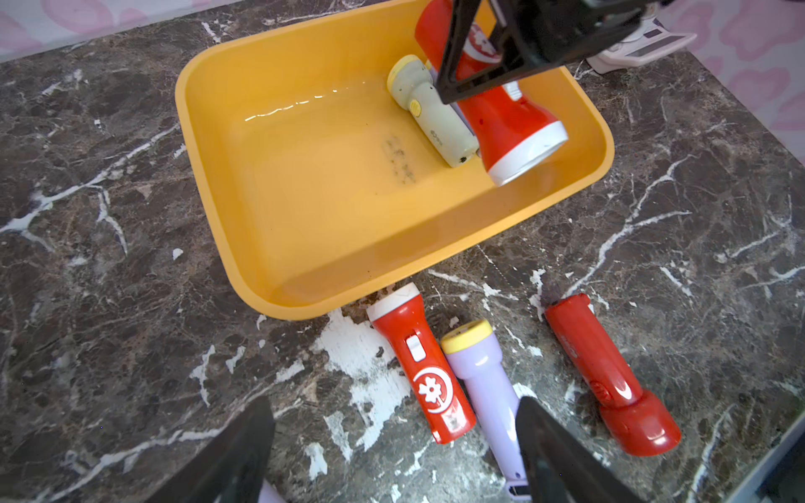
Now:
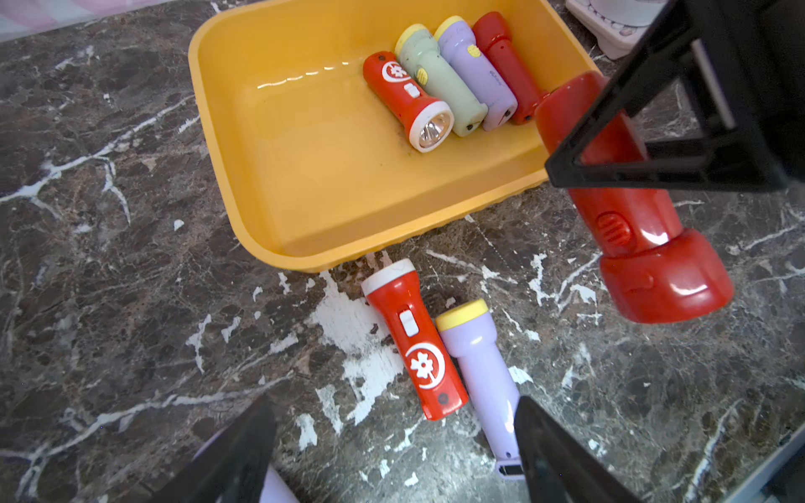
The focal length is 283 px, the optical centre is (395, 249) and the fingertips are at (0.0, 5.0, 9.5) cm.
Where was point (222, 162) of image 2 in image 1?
[212, 202]
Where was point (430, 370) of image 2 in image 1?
[438, 394]
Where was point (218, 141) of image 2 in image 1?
[208, 180]
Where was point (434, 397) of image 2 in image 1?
[443, 421]
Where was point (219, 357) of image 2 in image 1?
[225, 389]
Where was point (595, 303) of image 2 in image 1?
[594, 316]
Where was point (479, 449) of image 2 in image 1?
[488, 469]
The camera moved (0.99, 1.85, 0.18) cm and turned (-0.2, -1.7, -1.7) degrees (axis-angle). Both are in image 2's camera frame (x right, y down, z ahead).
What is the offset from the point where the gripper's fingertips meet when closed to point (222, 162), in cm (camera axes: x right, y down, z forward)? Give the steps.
Same point in image 1: (212, 202)
Lens distortion: small, but non-square pixels can throw off triangulation
Depth ≈ 21.0 cm
Right of the camera ≈ -12.9 cm
Down from the camera ≈ -6.1 cm
Offset = (right, down, depth) - fingertips = (-12.9, -6.1, 21.0) - (0.0, 5.0, 9.5) = (-12.9, -11.1, 11.5) cm
Between the fingers? no
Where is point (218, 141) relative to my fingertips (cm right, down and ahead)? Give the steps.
Same point in image 1: (208, 180)
Lens distortion: small, but non-square pixels can throw off triangulation
Depth ≈ 21.8 cm
Right of the camera ≈ -13.7 cm
Down from the camera ≈ -7.8 cm
Offset = (right, down, depth) - fingertips = (-13.7, -7.8, 21.8) - (0.0, 5.0, 9.5) = (-13.7, -12.8, 12.3) cm
Between the fingers? no
